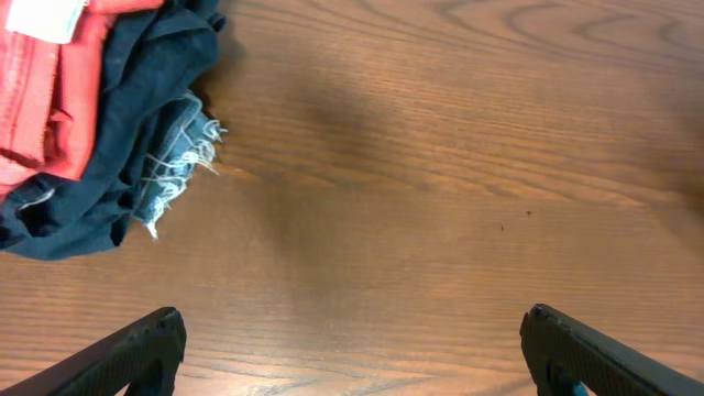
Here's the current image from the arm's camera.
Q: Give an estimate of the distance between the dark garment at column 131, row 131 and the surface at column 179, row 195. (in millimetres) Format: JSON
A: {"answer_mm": 95}
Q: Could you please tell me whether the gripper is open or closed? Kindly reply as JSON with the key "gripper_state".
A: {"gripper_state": "open"}
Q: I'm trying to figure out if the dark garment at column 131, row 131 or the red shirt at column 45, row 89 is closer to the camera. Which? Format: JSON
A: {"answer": "red shirt"}
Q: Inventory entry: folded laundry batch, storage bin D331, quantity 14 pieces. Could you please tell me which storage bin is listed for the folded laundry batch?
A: The listed storage bin is D331.
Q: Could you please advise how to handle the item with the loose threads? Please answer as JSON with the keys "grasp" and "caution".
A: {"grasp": "pinch the solid part of the fabric gently and lift slowly", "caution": "avoid pulling on the loose threads, and note that other fabric is lying on top of it"}
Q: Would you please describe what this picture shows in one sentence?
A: A small pile of coral-red, navy and frayed blue fabric items lies at the upper left of a wood-grained surface, with two dark gripper fingers visible along the bottom edge.
